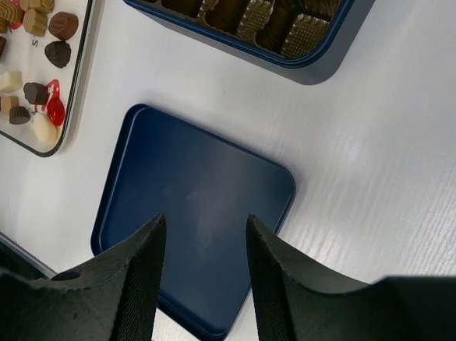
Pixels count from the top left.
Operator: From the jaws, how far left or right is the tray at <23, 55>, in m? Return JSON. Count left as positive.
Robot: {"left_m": 0.239}
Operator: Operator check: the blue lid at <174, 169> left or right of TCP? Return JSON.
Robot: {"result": "left"}
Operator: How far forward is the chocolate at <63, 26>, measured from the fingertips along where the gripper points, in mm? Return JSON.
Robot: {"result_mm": 262}
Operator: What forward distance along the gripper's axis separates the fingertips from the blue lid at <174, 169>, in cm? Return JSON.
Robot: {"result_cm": 12.0}
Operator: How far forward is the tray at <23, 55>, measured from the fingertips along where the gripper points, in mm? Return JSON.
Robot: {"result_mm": 292}
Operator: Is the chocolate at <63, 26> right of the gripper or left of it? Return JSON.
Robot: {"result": "left"}
